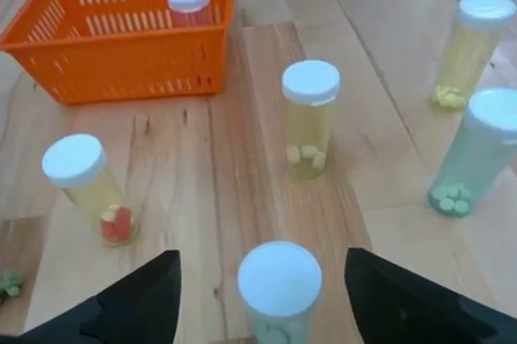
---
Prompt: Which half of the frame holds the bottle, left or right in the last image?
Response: right

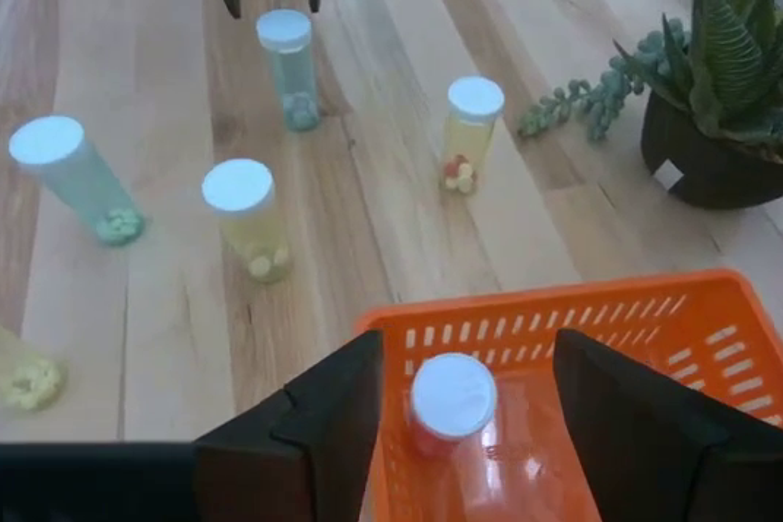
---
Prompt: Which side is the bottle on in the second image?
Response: left

